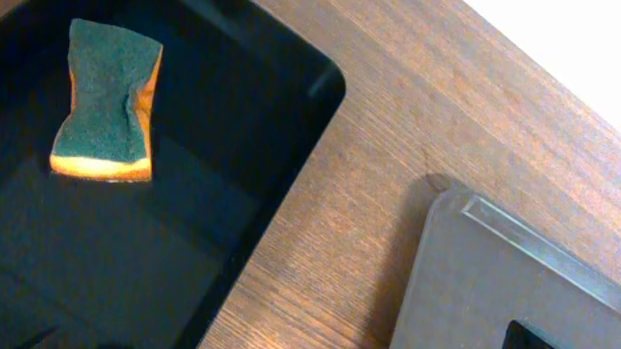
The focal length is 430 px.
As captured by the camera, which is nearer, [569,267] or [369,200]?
[369,200]

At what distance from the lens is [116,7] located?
30.9 cm

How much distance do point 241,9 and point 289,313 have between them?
0.705 feet

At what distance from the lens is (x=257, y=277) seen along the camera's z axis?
0.28 meters

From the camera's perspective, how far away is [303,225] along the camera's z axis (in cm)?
30.6

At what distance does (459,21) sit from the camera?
1.572 ft

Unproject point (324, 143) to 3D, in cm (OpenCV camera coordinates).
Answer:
(1.1, -2.4, 34.3)

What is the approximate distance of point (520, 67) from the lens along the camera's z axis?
0.49m

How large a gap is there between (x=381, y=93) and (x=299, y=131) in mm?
99

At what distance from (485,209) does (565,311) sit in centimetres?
11.3

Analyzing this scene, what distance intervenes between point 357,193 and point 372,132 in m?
0.06

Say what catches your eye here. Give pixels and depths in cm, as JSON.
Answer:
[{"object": "green-and-orange sponge", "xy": [108, 119], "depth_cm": 24.9}]

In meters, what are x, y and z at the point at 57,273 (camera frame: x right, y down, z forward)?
(-0.140, 0.055, 0.230)

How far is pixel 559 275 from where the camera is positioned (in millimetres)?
391

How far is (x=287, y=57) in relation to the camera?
1.068ft

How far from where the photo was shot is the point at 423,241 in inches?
13.50

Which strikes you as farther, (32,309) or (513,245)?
(513,245)
